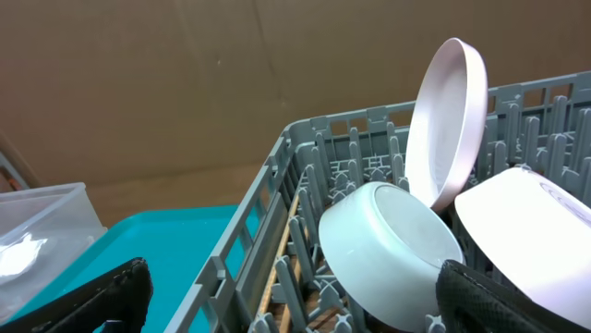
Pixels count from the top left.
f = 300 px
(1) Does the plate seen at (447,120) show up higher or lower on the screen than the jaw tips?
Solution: higher
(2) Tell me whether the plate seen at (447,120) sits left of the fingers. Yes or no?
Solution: no
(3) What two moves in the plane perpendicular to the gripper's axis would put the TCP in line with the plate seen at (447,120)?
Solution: right 172 mm / down 23 mm
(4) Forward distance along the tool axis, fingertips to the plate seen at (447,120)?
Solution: about 256 mm
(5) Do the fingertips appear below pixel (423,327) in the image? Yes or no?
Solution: no
